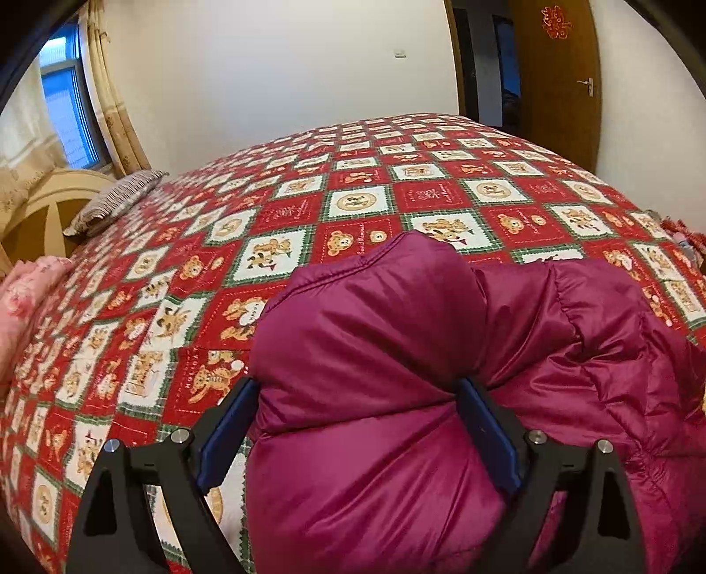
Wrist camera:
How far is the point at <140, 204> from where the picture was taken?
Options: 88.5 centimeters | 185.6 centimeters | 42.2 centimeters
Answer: 88.5 centimeters
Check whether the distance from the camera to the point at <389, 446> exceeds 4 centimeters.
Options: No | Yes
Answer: Yes
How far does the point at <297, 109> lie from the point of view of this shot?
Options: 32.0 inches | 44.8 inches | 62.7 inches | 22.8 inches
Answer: 62.7 inches
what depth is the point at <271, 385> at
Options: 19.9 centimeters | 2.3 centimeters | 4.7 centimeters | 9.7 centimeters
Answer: 9.7 centimeters
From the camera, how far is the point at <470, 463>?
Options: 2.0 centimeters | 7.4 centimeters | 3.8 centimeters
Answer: 7.4 centimeters
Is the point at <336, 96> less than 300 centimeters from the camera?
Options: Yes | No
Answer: Yes
